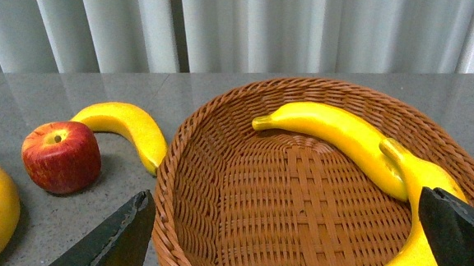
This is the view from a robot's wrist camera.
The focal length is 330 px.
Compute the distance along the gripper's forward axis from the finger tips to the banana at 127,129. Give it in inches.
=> 10.2 inches
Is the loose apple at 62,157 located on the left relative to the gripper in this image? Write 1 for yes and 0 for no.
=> 1
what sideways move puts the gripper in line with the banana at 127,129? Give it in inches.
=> left: 6.1 inches
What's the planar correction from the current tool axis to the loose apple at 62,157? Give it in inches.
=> left: 7.4 inches; down: 4.4 inches
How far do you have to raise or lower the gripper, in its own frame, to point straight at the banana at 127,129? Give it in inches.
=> down: 5.2 inches
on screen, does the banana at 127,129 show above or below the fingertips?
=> above
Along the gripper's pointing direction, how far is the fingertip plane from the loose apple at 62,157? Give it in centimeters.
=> 17.4 centimeters
